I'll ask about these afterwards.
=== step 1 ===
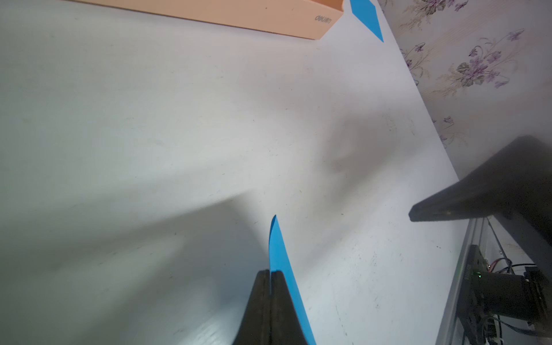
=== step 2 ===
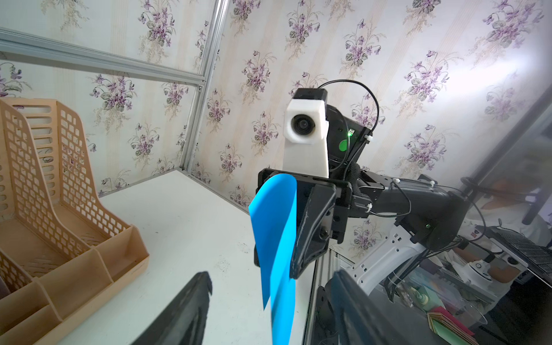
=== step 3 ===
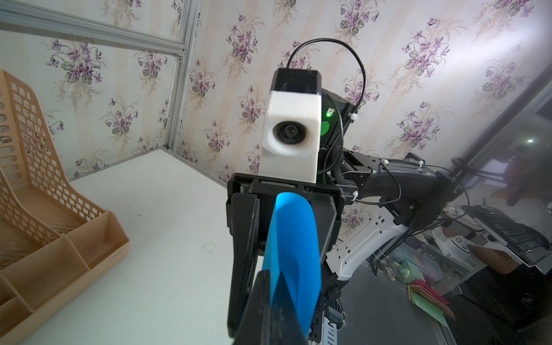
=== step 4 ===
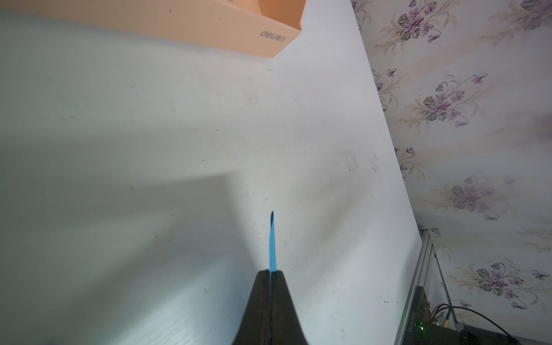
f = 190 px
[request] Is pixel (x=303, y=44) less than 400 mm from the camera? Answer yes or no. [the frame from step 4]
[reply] Yes
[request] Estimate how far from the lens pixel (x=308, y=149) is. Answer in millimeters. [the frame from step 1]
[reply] 212
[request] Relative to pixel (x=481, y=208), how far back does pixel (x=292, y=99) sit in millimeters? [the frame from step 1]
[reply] 87
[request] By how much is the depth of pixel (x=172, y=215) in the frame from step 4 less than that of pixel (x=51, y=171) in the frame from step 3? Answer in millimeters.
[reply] 315
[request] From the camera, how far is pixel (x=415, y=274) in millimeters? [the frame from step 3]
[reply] 800
